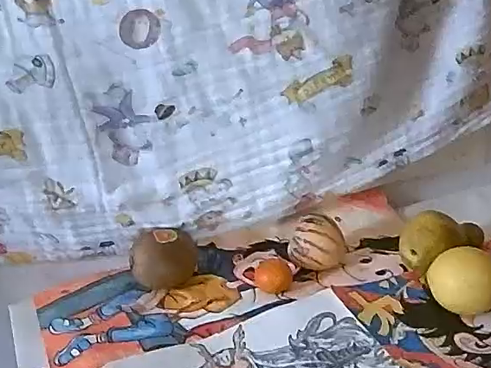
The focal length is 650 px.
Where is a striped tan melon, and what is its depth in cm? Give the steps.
Location: (319, 243)
Edges: (292, 233), (345, 253)
Size in the image = sqrt((345 - 292)**2 + (253 - 233)**2) = 57 px
True size ~ 5.1 cm
Distance from the camera = focal length * true size / size in the image = 650 * 5.1 / 57 = 58.2 cm
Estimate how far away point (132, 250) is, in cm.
57.8
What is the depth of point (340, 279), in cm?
59.4
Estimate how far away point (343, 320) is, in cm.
52.4
